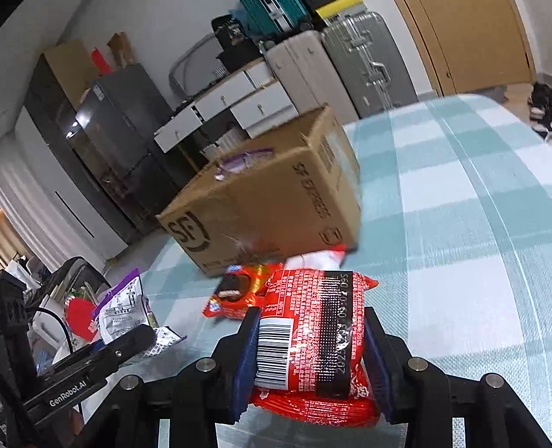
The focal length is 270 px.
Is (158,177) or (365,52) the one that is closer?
(365,52)

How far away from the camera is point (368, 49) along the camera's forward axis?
1.31 meters

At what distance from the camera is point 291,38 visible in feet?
4.43

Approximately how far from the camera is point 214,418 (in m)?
0.06

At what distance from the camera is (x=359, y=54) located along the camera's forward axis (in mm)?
1342

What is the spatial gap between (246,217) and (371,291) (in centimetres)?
13.4

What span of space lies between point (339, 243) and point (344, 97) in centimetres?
157.7

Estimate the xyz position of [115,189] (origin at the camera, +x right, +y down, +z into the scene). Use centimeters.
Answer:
(-175.3, -40.7, 250.7)

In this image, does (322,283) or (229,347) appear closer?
(229,347)

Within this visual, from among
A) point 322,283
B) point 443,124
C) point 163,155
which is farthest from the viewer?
point 163,155

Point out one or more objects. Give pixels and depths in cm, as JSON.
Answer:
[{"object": "red snack packet", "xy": [319, 336], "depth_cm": 9.5}]

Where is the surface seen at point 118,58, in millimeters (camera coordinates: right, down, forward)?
(-1592, -1643, 1908)

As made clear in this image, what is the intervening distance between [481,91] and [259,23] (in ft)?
6.21

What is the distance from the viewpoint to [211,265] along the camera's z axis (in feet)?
1.10

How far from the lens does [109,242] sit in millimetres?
3104

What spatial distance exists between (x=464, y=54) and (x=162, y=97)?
271.8 cm

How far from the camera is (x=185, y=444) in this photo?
4.2 centimetres

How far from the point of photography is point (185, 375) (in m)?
0.07
